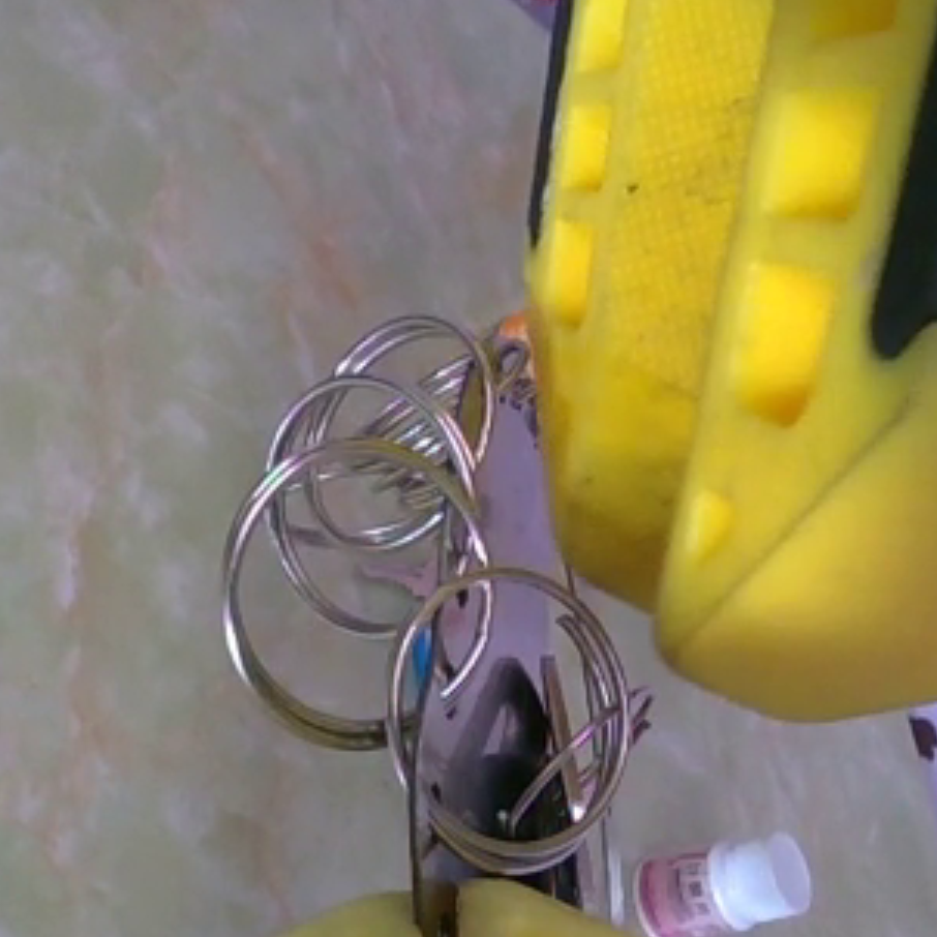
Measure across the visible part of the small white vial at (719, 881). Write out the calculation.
Physical size ≈ 2.6 cm
Edges: (712, 848), (731, 933)
Size in the image = √((731 − 712)² + (933 − 848)²) = 87 px
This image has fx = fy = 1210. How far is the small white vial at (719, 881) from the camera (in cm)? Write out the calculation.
Distance = focal length × physical size ÷ size in the image = 1210 × 2.6 ÷ 87 = 36.2 cm
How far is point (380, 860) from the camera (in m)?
0.319
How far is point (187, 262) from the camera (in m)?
0.356
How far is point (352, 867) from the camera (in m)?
0.310
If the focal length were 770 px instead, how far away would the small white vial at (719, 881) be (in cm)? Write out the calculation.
Distance = focal length × physical size ÷ size in the image = 770 × 2.6 ÷ 87 = 23.0 cm
